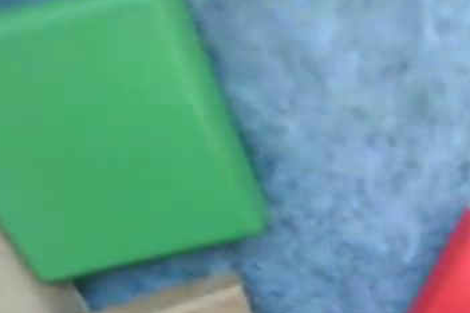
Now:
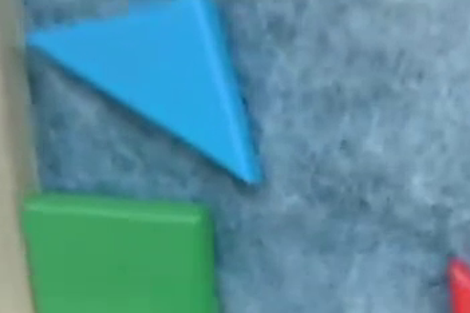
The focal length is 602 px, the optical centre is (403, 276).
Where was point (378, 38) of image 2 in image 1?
out of view
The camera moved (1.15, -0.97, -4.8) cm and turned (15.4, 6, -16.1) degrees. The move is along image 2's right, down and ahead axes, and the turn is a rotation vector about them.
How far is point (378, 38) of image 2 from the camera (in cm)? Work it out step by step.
In image 1: out of view, so can't triangulate
Depth by eye ≈ 11.6 cm
